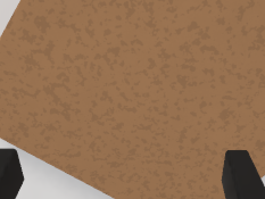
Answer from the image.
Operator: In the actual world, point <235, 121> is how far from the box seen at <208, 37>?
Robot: ~4.3 centimetres
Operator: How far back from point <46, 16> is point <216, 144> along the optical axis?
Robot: I'd say 2.5 centimetres.
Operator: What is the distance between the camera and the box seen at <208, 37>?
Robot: 14.3 centimetres.
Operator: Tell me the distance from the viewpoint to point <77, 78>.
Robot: That's 15.7 centimetres.
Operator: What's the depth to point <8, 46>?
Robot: The camera is 15.1 centimetres from point <8, 46>.
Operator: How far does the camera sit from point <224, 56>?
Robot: 14.6 centimetres from the camera.
